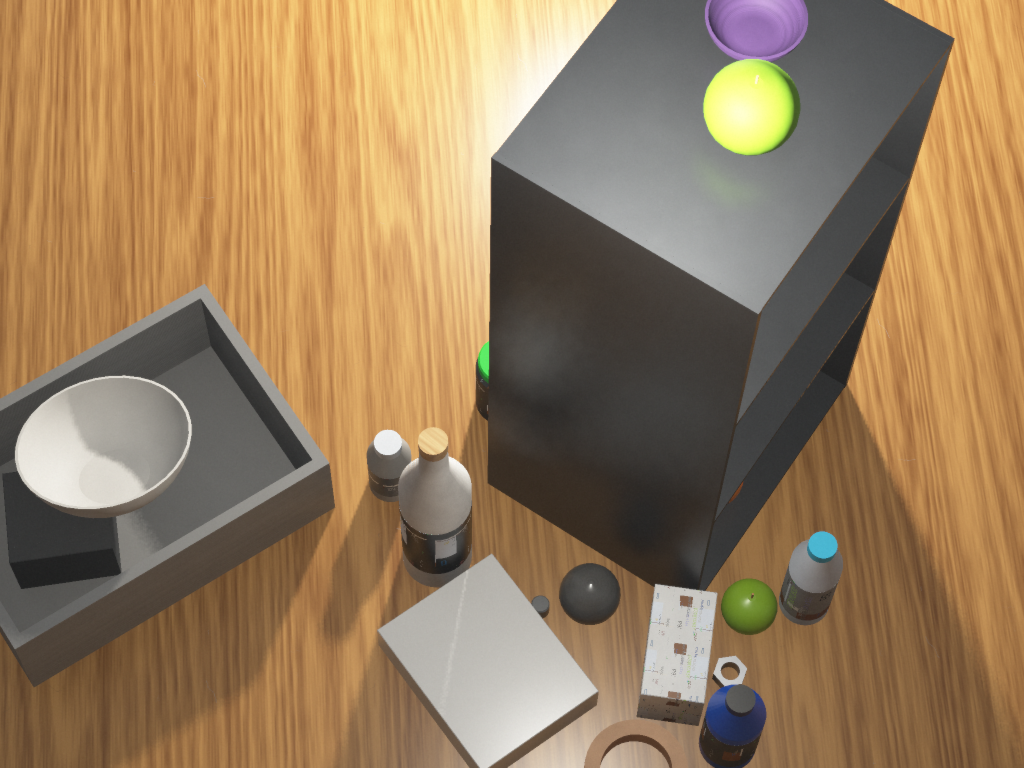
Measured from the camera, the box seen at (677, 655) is 8 feet away.
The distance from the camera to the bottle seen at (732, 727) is 8 feet.
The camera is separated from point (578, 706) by 8 feet.
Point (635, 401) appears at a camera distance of 8 feet.
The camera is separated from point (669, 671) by 8 feet.
